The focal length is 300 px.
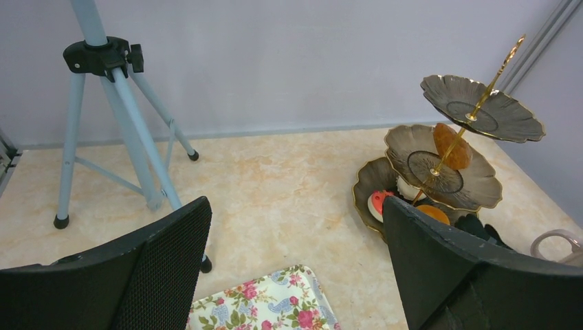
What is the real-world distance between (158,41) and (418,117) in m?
0.671

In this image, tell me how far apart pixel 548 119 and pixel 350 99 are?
0.497 meters

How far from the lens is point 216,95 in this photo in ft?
2.075

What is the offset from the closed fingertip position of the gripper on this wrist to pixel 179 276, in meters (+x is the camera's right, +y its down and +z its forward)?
(-0.043, 0.021, -0.041)

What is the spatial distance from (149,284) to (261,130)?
0.639m

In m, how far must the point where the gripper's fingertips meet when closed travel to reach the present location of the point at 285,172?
0.480

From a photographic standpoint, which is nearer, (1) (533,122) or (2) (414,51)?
(1) (533,122)

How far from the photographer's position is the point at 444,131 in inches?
21.49

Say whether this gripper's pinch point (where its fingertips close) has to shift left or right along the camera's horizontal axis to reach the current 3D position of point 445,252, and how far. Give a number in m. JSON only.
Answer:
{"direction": "right", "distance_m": 0.044}

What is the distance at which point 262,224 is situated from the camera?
535mm

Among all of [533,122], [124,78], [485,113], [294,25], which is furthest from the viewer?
[294,25]

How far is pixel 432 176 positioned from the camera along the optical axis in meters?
0.503

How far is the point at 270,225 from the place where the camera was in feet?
1.757

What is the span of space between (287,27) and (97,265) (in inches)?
22.78

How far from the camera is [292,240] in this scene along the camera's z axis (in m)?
0.521

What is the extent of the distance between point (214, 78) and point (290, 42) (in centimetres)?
16.9

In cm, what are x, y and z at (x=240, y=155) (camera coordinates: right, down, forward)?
(-12.0, -2.0, 64.3)

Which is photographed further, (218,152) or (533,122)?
(218,152)

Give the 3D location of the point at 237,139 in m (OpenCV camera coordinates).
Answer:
(-0.134, -0.059, 0.679)

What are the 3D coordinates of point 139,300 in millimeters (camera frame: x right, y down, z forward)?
(-44, 38, 82)

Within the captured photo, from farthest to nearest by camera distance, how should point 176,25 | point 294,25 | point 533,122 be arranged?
point 294,25
point 176,25
point 533,122

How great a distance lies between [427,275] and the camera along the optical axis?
0.098 metres

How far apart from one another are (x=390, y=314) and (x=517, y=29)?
717mm

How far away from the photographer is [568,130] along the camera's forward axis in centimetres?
69.3

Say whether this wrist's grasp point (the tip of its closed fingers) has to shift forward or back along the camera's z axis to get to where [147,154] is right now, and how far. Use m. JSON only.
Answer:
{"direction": "forward", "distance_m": 0.198}

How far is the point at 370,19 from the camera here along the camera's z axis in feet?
1.962

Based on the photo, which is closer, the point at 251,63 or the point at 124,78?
the point at 124,78
